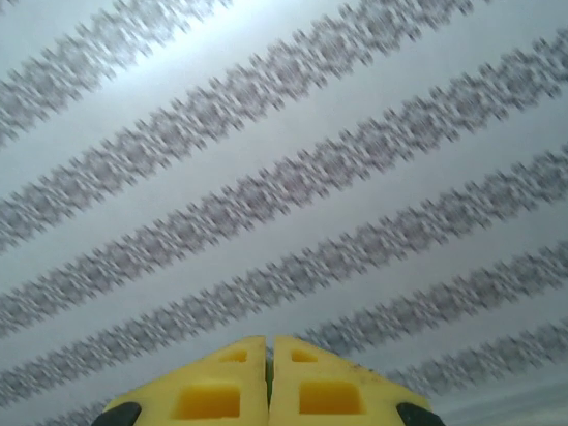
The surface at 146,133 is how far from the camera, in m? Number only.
0.544
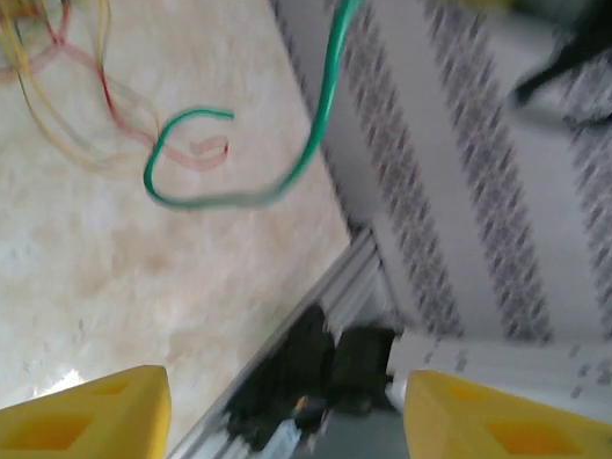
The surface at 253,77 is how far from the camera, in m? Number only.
0.560
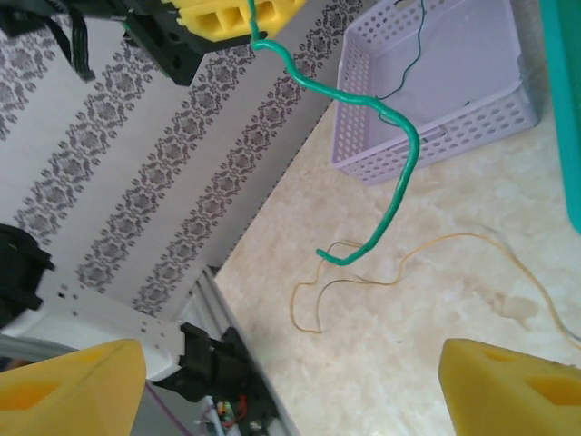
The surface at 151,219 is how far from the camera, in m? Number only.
0.735
